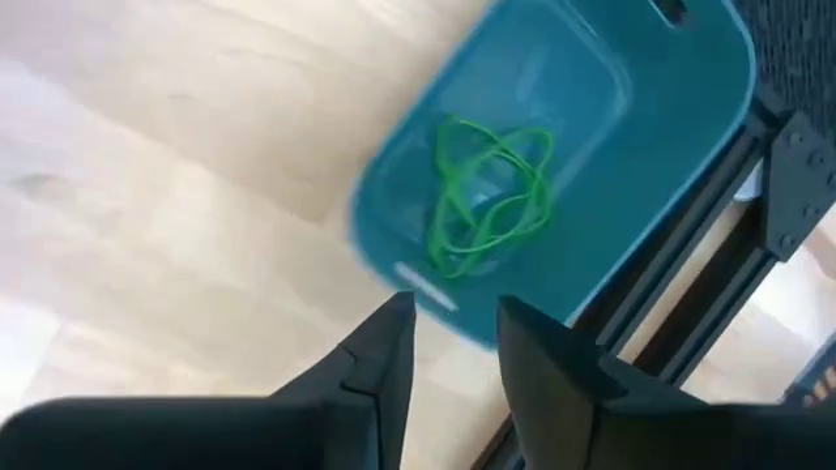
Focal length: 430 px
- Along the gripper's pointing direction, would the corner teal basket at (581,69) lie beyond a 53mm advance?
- yes
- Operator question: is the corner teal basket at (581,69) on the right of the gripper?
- yes
